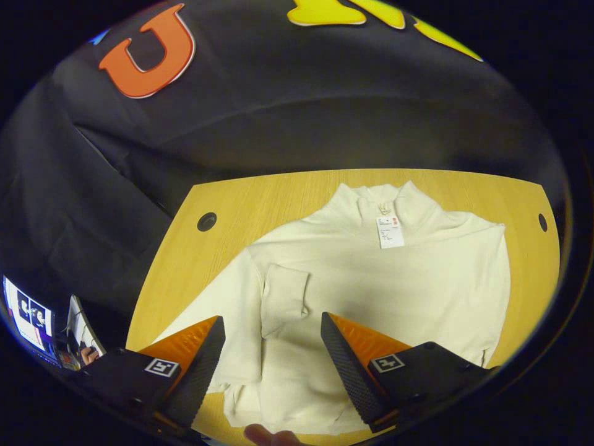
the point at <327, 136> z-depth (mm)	355
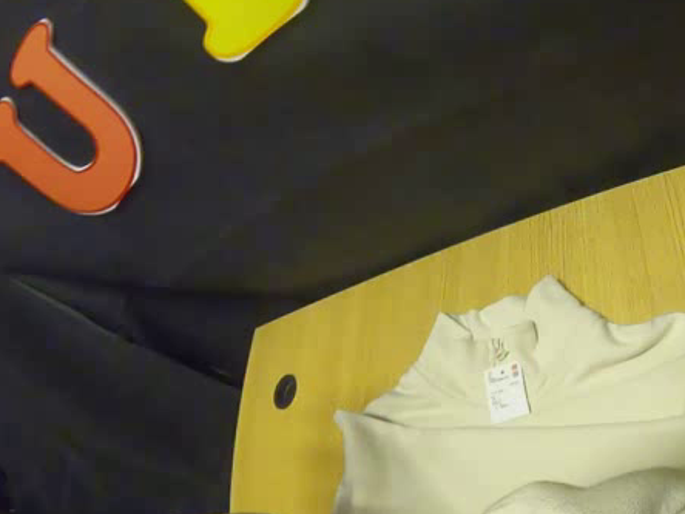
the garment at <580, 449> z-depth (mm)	351
